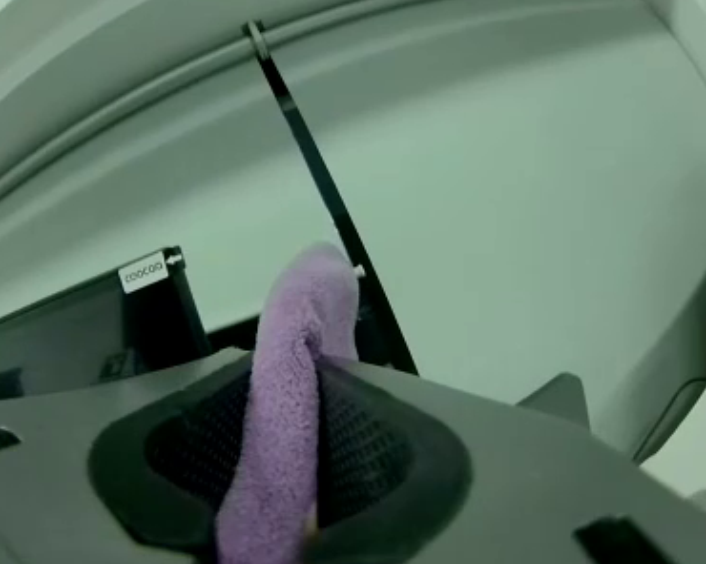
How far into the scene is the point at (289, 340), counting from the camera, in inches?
~4.2 inches
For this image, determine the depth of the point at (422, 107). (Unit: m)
~0.563 metres
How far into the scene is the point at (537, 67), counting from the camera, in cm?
~59.1 centimetres
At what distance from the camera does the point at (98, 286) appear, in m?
~0.100 metres
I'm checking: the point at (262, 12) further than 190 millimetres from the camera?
yes
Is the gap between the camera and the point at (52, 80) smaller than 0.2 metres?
no
